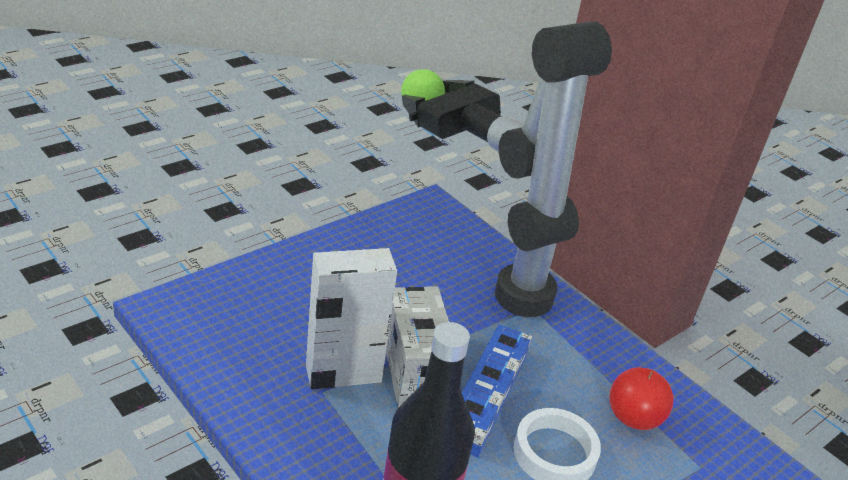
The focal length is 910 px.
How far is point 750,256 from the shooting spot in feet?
9.626

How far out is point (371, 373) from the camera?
3.618 feet

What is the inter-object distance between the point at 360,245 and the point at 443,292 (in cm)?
14.9

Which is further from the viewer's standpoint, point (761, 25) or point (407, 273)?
point (761, 25)

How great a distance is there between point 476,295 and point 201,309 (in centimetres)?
37.3

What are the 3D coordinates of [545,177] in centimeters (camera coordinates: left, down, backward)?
(-15.2, -7.8, -113.9)

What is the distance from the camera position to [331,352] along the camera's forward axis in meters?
1.063

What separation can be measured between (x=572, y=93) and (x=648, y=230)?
139.7 centimetres

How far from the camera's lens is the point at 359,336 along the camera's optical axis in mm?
1059

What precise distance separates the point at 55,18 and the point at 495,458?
3105 mm

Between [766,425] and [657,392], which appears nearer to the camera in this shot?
[657,392]

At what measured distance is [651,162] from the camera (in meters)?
2.323

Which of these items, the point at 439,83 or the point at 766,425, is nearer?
the point at 439,83

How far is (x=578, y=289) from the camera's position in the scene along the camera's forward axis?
105.47 inches

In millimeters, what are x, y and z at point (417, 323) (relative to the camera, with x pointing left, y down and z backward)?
(8, 99, -1084)

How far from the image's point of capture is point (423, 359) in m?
1.042

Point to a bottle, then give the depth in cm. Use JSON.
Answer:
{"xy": [434, 417], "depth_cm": 78.8}

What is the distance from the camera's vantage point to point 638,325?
2538 millimetres
